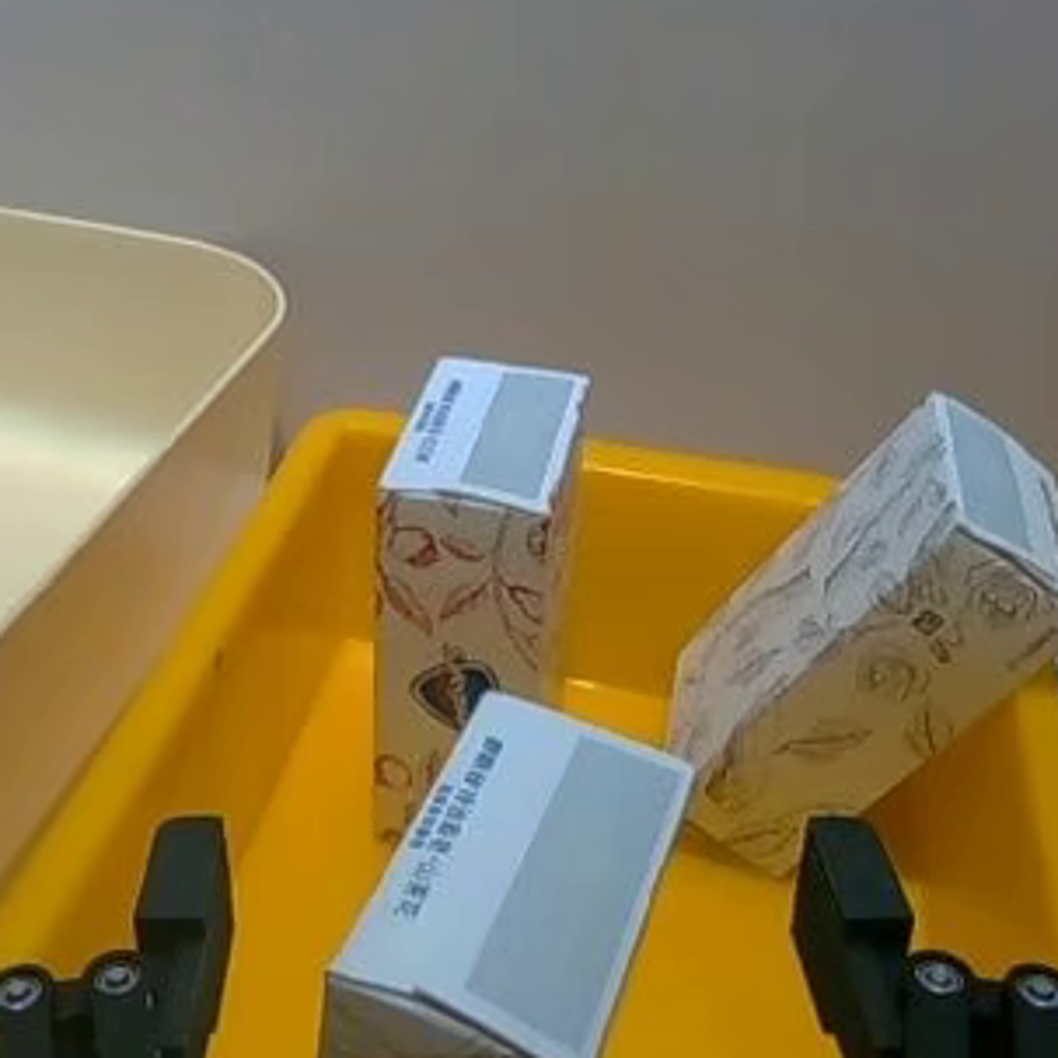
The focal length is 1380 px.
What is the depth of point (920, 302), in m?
0.375
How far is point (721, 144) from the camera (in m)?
0.367
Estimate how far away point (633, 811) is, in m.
0.196
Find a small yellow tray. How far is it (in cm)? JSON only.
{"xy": [253, 724], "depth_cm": 31.0}
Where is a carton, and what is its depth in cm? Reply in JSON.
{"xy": [927, 588], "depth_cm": 26.9}
